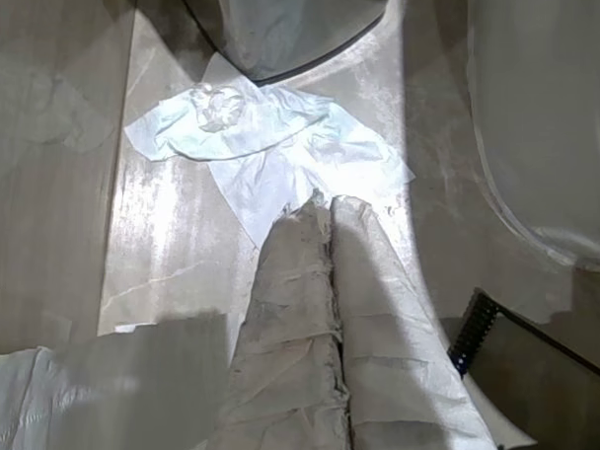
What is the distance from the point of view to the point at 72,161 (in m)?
0.488

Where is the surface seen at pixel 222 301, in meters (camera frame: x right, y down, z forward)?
(-0.074, 0.072, 0.597)

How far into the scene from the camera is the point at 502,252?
24.41 inches

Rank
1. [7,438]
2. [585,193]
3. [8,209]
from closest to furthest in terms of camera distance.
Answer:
[7,438] → [8,209] → [585,193]

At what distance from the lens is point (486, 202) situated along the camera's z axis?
2.044 ft

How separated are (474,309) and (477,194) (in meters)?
0.108

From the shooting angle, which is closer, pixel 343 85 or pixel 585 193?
pixel 585 193

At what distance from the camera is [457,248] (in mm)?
616

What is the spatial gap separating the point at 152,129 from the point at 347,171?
189 millimetres

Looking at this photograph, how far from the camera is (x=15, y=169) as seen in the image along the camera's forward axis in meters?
0.387

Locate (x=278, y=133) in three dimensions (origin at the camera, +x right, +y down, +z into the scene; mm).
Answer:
(-22, -85, 613)

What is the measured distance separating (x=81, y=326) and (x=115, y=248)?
0.087m

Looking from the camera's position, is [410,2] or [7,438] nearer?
[7,438]

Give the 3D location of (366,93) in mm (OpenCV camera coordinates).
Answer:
(61, -124, 625)

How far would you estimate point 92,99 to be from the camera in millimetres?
520

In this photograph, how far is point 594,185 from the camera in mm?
503

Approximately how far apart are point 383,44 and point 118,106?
0.257m

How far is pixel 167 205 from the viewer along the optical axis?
1.988ft

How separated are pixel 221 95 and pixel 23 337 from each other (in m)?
0.297

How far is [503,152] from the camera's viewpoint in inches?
23.73

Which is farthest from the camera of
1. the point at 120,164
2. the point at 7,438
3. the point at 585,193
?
the point at 120,164

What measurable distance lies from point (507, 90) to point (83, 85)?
0.358 meters
